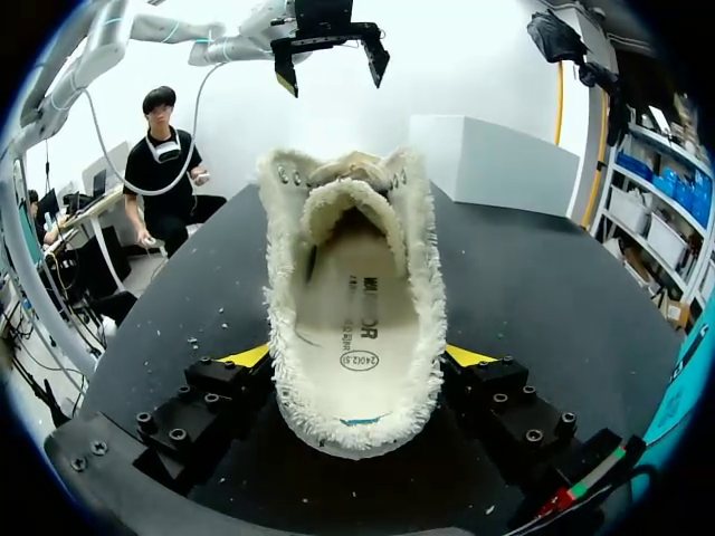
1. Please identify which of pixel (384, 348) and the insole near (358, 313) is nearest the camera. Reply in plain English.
Pixel (384, 348) is the nearer one.
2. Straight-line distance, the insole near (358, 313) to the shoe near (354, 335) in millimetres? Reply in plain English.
Estimated: 15 mm.
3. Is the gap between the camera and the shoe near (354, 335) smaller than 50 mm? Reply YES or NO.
NO
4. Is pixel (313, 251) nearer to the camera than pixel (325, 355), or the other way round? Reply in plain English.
Pixel (325, 355), it seems.
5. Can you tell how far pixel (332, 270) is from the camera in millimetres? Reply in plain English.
Looks like 150 mm.
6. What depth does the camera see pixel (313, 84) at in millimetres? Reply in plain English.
Pixel (313, 84) sits about 1113 mm away.
